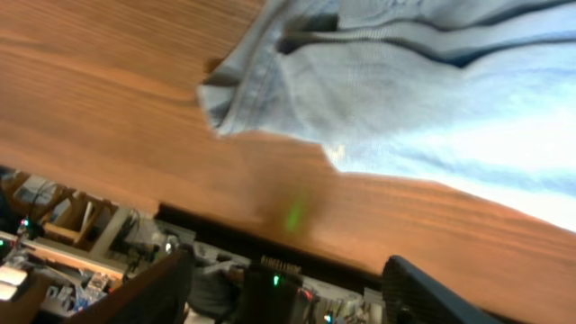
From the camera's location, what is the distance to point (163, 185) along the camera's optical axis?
290mm

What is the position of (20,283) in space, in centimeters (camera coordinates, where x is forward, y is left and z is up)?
(132.8, 123.2, -55.1)

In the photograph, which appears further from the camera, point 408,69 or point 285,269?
point 285,269

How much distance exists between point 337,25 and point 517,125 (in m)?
0.09

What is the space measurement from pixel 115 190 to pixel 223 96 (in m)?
0.26

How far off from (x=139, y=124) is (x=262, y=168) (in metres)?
0.09

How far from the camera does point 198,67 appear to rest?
0.476 ft

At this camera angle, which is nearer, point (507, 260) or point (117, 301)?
point (117, 301)

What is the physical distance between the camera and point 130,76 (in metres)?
0.17

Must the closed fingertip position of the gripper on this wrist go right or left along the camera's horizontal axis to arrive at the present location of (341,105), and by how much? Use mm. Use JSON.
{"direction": "right", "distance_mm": 26}

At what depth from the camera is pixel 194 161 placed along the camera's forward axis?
0.750 ft

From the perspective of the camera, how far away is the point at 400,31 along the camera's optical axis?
0.10 meters

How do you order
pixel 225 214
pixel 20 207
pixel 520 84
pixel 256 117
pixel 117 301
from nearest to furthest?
pixel 117 301, pixel 520 84, pixel 256 117, pixel 225 214, pixel 20 207

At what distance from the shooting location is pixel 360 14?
0.10 m

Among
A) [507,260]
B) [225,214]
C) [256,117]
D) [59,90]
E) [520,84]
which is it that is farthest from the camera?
[225,214]

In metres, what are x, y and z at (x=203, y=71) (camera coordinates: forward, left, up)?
(0.147, 0.043, 0.046)

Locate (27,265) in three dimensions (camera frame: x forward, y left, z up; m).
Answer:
(1.300, 1.175, -0.459)

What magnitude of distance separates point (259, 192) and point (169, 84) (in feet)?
0.37

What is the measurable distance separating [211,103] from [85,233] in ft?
7.83

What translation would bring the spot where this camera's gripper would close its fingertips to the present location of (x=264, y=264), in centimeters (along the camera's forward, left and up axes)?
(22.5, 2.7, -7.7)

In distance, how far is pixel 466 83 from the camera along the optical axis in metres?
0.11

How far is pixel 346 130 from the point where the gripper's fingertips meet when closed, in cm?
8.4

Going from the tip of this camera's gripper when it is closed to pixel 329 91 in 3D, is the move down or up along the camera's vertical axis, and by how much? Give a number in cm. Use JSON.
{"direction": "up", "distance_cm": 6.7}

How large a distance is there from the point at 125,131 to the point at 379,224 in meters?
0.21

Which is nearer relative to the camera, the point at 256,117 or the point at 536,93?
the point at 536,93

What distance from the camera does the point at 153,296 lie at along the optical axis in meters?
0.07

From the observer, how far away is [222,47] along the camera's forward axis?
0.430 ft
